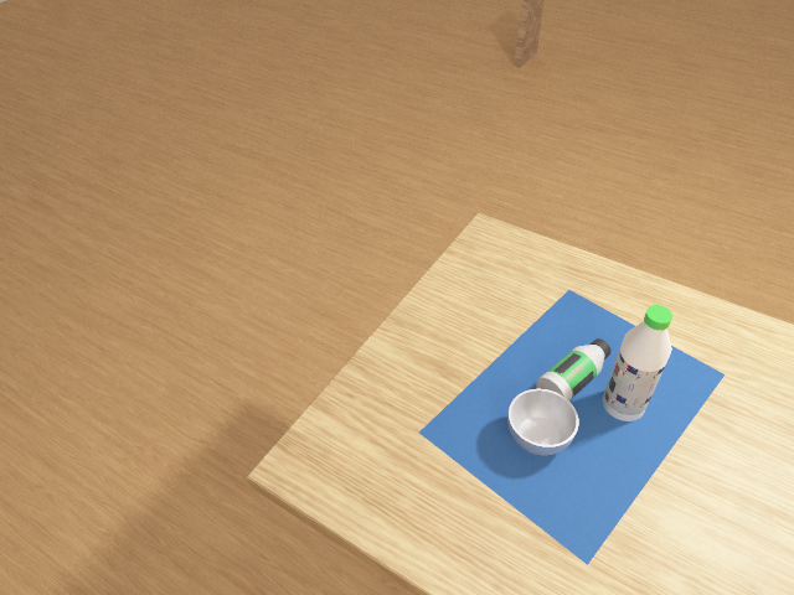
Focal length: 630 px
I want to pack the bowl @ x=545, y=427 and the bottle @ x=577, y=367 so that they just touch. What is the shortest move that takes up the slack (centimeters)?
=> 0.9
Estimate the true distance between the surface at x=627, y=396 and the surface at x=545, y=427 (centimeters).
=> 11.4
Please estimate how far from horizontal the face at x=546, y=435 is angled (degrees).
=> 0
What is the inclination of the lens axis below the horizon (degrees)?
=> 45
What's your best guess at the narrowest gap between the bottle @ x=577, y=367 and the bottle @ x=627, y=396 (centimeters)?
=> 1.9
